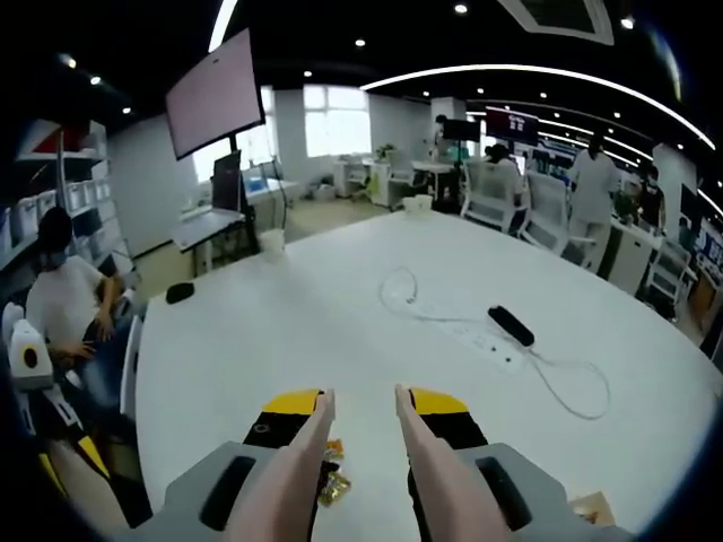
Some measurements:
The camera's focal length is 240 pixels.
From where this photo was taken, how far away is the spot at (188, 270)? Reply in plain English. From the viewpoint of this photo, the spot at (188, 270) is 2354mm away.
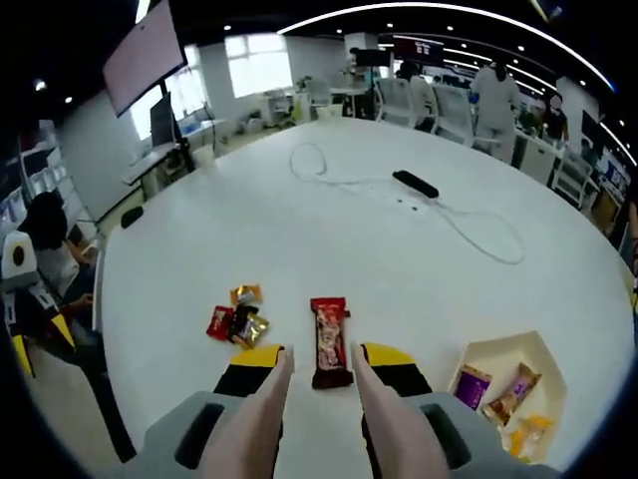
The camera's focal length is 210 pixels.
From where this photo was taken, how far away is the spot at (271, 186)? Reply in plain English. From the viewpoint of this photo, the spot at (271, 186) is 458mm away.
